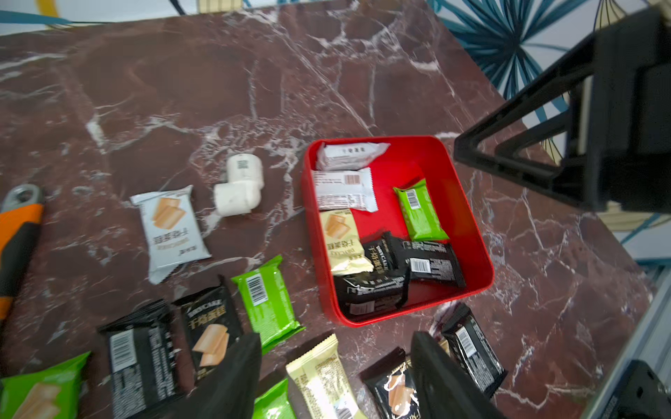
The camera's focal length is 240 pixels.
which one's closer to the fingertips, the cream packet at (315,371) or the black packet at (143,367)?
cream packet
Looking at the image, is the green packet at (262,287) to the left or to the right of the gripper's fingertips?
left
